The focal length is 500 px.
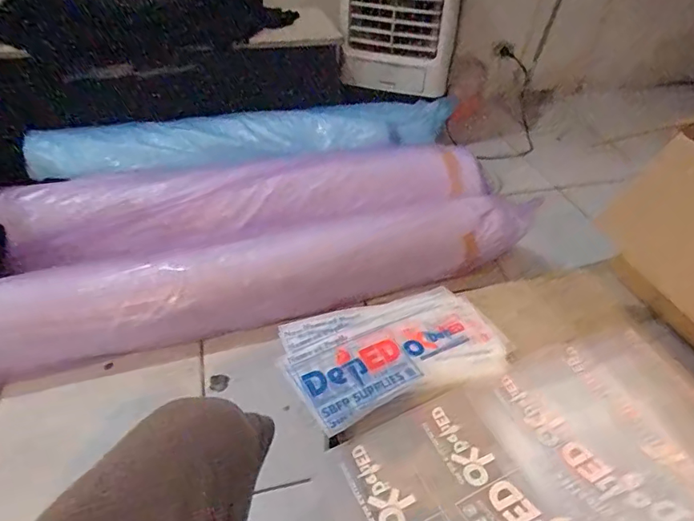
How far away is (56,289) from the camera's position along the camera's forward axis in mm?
979

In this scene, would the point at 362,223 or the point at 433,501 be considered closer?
the point at 433,501

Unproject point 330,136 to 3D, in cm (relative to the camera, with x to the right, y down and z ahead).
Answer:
(-4.9, -36.8, 148.6)

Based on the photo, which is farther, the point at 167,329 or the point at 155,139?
the point at 155,139

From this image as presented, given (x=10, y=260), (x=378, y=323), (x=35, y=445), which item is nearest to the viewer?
(x=378, y=323)

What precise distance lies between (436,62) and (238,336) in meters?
1.178

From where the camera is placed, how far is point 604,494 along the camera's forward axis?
49.5 centimetres

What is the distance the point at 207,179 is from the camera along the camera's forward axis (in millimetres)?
1263

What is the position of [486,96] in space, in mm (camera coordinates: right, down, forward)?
(543, -641, 1951)

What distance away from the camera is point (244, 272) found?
3.486ft

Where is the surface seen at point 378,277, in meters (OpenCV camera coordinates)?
(0.076, 0.042, 1.206)

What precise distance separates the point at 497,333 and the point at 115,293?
74.8 cm

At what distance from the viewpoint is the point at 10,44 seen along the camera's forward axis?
1055 millimetres

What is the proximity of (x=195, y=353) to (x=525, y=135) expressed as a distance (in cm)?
161.0

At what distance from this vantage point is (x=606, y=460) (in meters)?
0.536

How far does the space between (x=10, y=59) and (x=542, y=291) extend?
117.2 cm

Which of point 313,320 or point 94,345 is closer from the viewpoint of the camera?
point 313,320

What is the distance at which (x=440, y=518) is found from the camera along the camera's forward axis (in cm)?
48.1

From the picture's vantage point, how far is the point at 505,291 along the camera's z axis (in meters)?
0.743

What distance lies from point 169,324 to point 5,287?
30.8 centimetres

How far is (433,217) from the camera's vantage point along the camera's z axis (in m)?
1.180

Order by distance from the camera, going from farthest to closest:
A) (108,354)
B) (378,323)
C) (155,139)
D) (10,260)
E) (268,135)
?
1. (268,135)
2. (155,139)
3. (10,260)
4. (108,354)
5. (378,323)

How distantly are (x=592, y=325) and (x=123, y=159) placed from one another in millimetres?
1150
